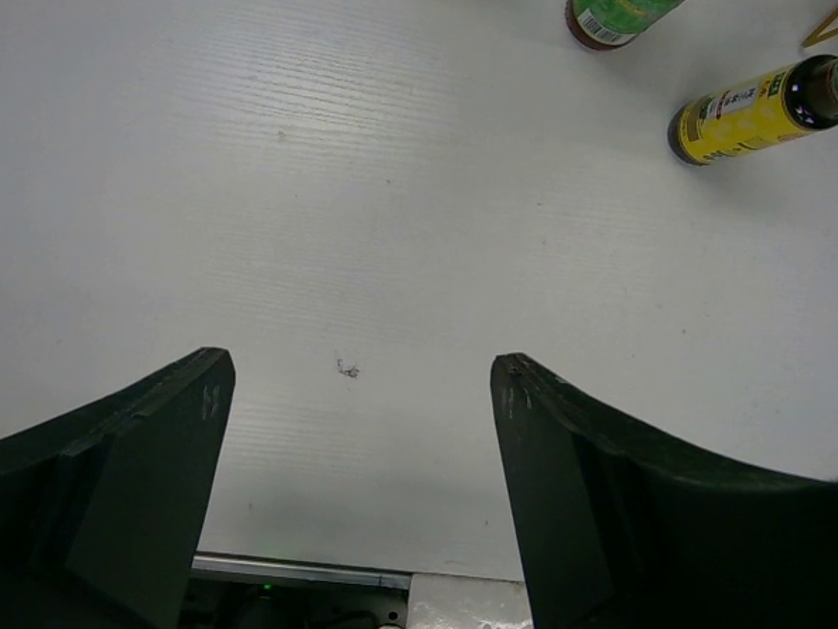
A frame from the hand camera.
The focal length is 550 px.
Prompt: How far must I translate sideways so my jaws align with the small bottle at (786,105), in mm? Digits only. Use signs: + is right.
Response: +207

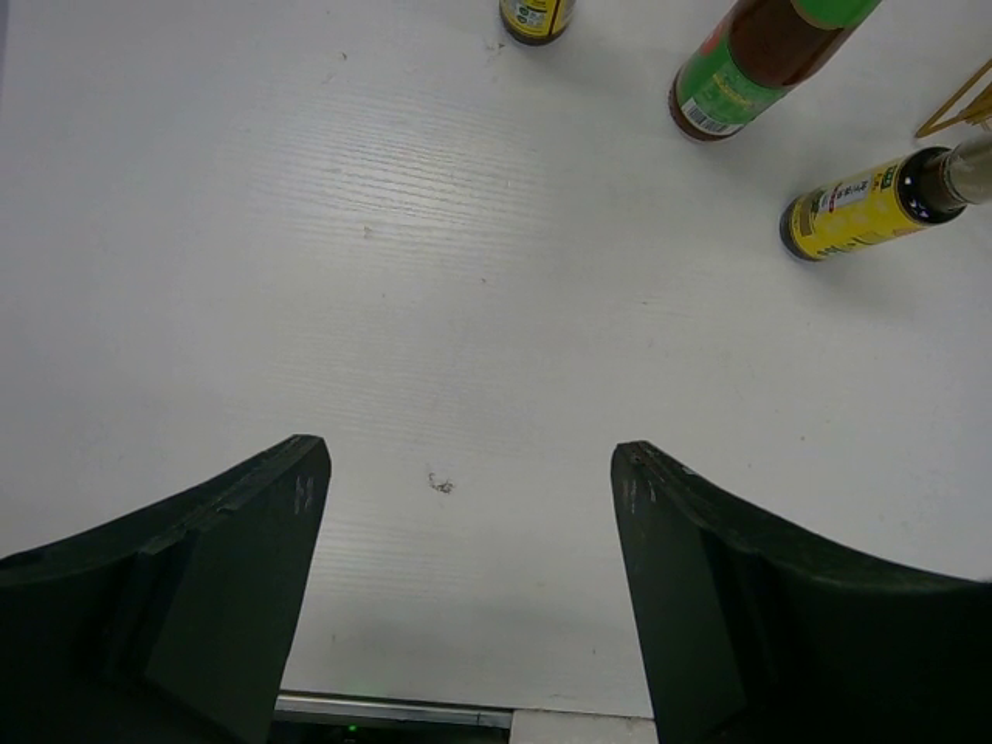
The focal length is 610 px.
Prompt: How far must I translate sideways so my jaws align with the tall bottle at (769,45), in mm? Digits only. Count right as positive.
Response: +132

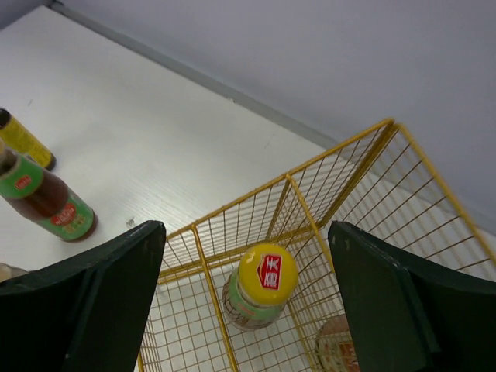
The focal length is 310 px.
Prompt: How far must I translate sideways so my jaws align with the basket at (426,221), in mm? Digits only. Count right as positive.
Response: +253

